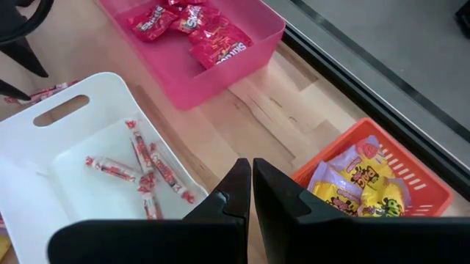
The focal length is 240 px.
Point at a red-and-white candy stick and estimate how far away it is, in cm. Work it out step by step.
Location: (172, 180)
Edges: (149, 148), (190, 203)
Span in pixels = √((190 − 149)² + (203 − 148)²) = 69 px
True span ≈ 8.3 cm
Depth = focal length × true span ÷ span in pixels = 240 × 8.3 ÷ 69 = 28.9 cm
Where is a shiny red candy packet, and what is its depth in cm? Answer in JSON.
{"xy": [150, 23], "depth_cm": 38.3}
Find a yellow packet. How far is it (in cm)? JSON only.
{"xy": [338, 197], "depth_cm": 24.2}
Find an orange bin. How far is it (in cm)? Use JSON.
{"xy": [429, 191], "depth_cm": 24.3}
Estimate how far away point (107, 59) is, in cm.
36.4
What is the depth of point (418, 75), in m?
1.464
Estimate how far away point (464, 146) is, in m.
1.270
